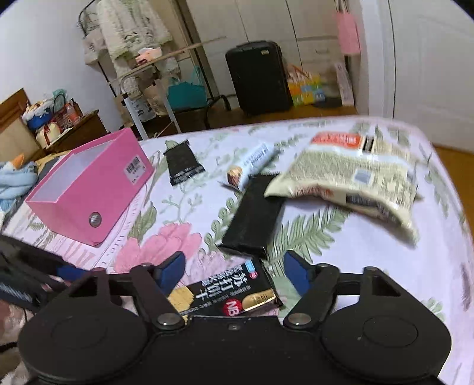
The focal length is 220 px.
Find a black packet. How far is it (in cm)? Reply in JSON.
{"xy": [183, 166], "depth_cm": 38.5}
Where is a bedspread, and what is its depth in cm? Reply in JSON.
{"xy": [188, 217], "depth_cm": 30.5}
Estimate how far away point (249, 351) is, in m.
0.045
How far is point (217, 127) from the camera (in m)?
1.578
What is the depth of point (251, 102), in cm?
148.4
